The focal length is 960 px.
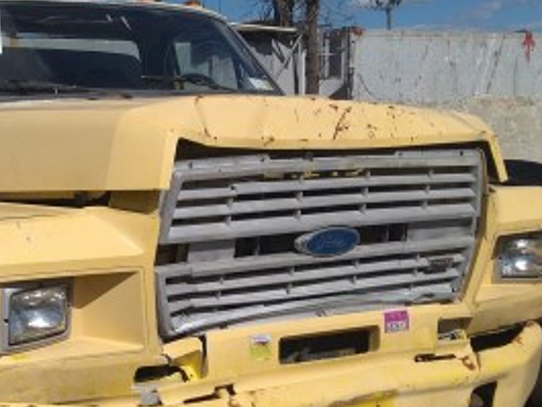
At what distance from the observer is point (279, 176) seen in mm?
3061

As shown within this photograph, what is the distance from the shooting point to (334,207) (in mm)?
3199

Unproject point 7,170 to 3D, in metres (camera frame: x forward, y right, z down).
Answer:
(3.25, -0.91, -0.12)

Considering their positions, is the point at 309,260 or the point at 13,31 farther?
the point at 13,31

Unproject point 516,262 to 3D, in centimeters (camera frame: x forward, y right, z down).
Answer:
(374, 91, 23)

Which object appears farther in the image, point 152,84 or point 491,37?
point 491,37

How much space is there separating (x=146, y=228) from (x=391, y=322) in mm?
996

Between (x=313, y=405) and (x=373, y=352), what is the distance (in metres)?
0.42

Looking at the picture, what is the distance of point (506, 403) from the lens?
361 centimetres

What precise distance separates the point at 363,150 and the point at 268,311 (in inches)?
24.6

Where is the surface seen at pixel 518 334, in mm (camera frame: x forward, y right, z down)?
(3865, 949, 511)

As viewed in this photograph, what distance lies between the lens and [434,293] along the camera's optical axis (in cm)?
353

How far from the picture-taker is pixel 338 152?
3.18m

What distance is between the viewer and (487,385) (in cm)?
355

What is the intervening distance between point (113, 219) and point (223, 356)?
54 centimetres

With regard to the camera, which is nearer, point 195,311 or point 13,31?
point 195,311

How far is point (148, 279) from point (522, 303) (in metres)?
1.61

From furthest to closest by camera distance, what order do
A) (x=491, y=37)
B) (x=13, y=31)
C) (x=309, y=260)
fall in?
(x=491, y=37) > (x=13, y=31) > (x=309, y=260)

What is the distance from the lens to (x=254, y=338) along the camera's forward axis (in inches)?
117

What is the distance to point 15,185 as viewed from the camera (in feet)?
10.6

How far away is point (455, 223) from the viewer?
355 centimetres

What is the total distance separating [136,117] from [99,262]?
1.61ft

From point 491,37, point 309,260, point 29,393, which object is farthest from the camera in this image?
point 491,37
